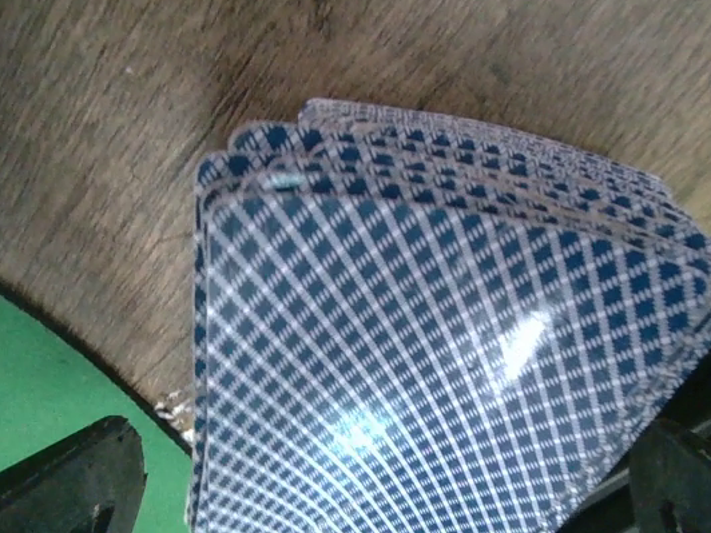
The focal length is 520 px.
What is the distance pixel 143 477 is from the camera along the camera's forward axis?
97 mm

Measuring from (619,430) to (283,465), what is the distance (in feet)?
0.175

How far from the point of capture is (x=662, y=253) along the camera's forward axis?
6.3 centimetres

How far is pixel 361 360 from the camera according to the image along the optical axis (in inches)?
2.89

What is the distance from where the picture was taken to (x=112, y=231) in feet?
0.298

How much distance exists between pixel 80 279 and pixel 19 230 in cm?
1.3

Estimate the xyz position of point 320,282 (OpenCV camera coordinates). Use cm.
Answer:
(-0.4, 0.2, 6.5)

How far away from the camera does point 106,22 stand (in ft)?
0.236

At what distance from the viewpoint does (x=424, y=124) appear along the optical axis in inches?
2.94

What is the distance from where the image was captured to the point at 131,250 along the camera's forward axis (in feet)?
0.305

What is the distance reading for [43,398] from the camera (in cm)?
10.9

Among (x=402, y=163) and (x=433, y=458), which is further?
(x=433, y=458)

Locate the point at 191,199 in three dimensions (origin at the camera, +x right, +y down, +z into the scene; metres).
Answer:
(-0.027, -0.011, 0.088)

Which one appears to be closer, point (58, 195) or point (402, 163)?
point (402, 163)

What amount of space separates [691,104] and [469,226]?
0.053 m

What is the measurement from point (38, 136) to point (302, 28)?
4.3cm

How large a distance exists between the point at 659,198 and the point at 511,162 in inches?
0.98

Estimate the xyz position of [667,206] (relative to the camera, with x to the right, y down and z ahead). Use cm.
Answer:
(4.5, -0.9, 7.3)

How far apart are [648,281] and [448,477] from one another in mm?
49

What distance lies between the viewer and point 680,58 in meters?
0.079
